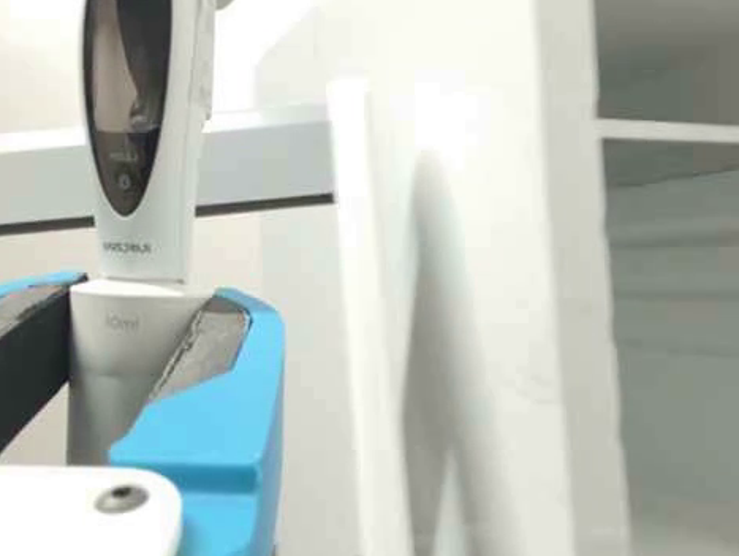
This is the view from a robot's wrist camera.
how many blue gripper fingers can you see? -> there are two blue gripper fingers.
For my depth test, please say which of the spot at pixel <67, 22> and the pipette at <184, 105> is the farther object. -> The spot at pixel <67, 22> is the more distant one.
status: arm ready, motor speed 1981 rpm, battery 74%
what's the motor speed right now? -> the motor speed is 1981 rpm.
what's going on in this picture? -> a gripper with blue fingers is holding a white handheld device with a dark oval panel, with white panels and shelving in the background.
